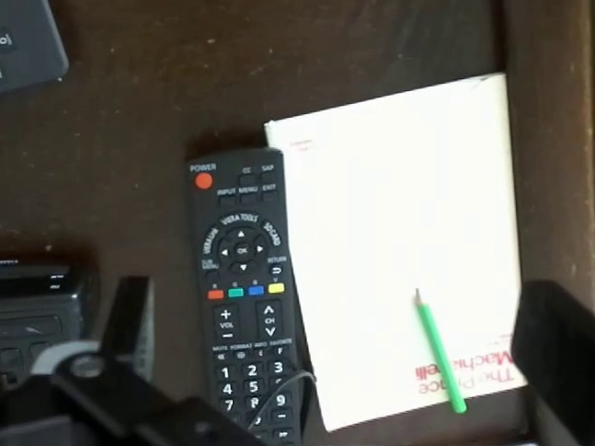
<question>Nearer to camera: the pale book at [401, 223], or point [80, 383]? Answer in a sentence.</question>
<answer>The closer one is point [80, 383].</answer>
<question>Does point [433, 412] fall at a range of less than 40 inches from the camera? (Y/N)</question>
<answer>Y</answer>
<question>how about the green pencil at [441, 355], is it farther than 7 inches from the camera
(Y/N)</question>
<answer>Y</answer>
<question>What's the camera's distance to point [51, 321]? Answer in a sentence.</question>
<answer>It's 12.7 inches away.</answer>
